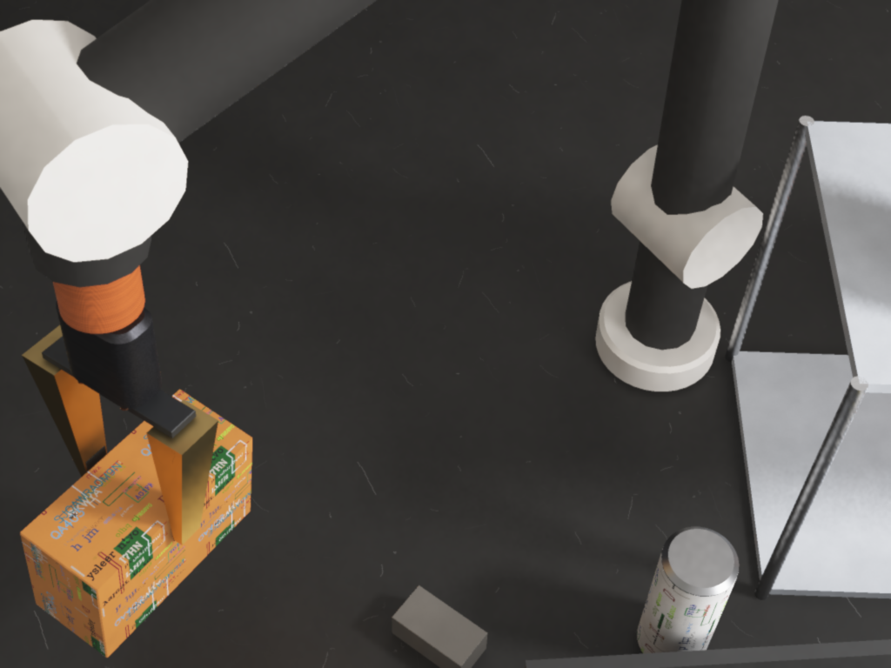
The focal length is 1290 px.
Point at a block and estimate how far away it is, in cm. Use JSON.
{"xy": [438, 631], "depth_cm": 95.6}
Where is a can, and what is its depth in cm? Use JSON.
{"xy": [687, 591], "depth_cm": 86.7}
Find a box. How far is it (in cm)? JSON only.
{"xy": [129, 536], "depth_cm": 80.2}
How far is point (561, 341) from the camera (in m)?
1.159
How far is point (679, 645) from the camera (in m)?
0.930
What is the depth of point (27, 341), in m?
1.150
